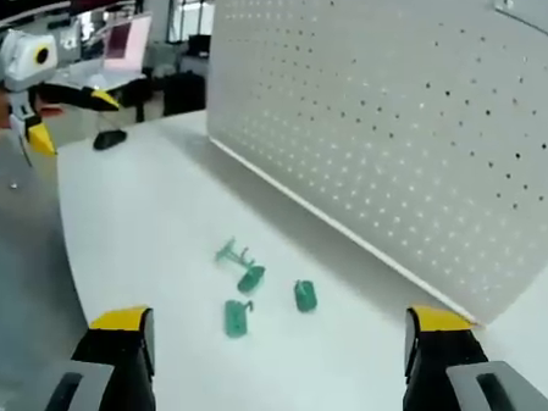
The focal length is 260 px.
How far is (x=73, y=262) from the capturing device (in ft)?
0.912

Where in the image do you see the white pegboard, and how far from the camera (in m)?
[420, 121], 0.256 m

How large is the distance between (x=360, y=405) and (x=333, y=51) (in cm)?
42.8

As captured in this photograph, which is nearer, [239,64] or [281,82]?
[281,82]

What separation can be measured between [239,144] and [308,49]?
0.263 metres

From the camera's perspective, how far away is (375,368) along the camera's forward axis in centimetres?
22.8

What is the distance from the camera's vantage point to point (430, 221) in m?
0.290

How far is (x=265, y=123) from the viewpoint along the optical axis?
45.6 cm

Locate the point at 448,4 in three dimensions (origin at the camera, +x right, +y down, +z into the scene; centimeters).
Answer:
(18.9, -21.5, 16.5)

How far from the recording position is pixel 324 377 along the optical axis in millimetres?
221

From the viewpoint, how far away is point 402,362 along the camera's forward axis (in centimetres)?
23.2

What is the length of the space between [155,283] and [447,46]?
1.437ft

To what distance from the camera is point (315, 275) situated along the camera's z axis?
33.4 centimetres

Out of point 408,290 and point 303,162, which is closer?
point 408,290

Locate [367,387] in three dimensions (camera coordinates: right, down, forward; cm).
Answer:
(9.7, 19.4, 21.0)

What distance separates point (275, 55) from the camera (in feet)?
1.237

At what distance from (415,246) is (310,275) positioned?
15.2 cm

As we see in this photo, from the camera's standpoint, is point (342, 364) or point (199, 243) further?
point (199, 243)
